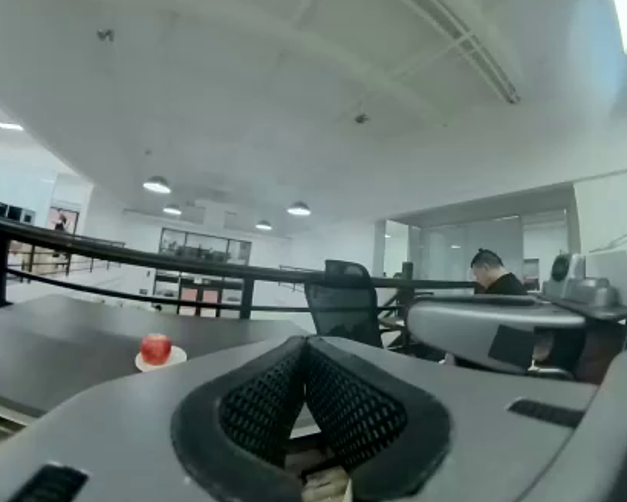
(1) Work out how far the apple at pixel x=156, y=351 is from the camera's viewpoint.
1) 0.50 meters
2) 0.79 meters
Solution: 1)
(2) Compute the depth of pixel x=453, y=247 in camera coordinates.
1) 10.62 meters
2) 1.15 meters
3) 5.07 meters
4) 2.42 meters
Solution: 3)
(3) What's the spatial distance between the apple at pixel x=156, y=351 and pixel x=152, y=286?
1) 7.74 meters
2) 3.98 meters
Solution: 1)
